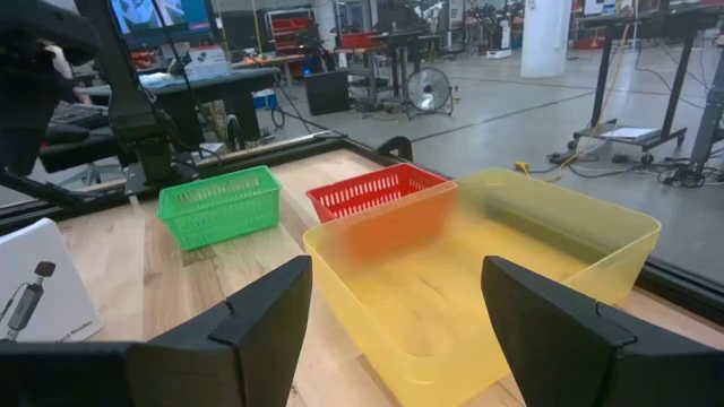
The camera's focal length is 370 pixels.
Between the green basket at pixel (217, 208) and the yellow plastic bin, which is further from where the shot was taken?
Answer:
I think the green basket.
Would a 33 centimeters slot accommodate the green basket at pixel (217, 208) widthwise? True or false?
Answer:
True.
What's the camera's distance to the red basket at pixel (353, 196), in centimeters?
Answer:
The red basket at pixel (353, 196) sits about 48.3 centimeters away.
